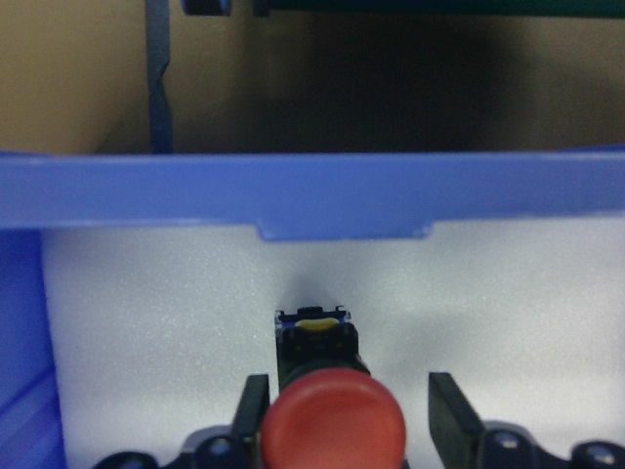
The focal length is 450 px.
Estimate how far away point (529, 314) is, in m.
0.204
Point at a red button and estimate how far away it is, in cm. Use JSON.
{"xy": [335, 419], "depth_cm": 12.8}
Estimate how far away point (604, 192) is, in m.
0.079
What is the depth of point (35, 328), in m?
0.181
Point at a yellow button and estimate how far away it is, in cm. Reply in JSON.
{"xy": [309, 324], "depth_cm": 16.4}
